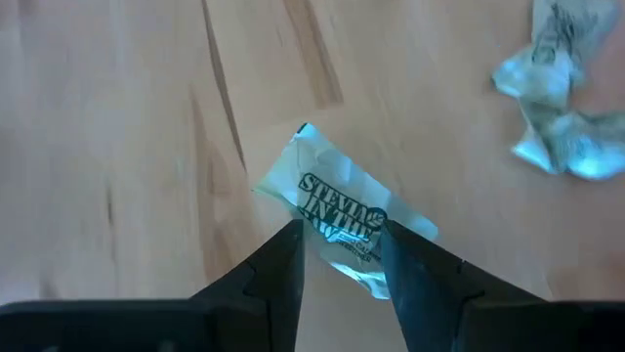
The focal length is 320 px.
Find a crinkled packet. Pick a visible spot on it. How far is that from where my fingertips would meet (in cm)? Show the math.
Where the fingertips would meet: pixel (344, 234), depth ≈ 11.0 cm
Crinkled packet: pixel (346, 204), depth ≈ 10.6 cm
Ahead = object depth − fingertip depth = 10.6 − 11.0 = -0.4 cm
Right of the fingertips ≈ 0.0 cm
Down from the fingertips ≈ -1.0 cm
Total distance = √(ahead² + right² + down²) = √((-0.4)² + 0.0² + (-1.0)²) = 1.1 cm
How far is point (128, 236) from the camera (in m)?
0.118
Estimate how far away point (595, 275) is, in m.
0.101
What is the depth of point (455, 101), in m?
0.117
